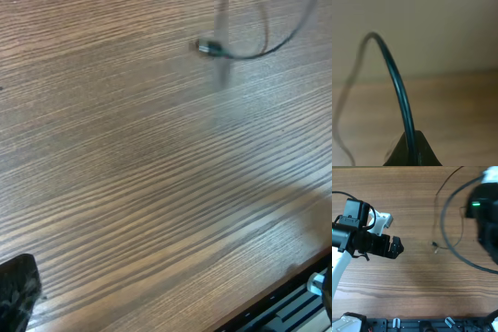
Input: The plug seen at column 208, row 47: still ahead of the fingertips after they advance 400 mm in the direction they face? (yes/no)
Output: No
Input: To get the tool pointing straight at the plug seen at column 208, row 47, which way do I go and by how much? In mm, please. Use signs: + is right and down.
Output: 26, -46
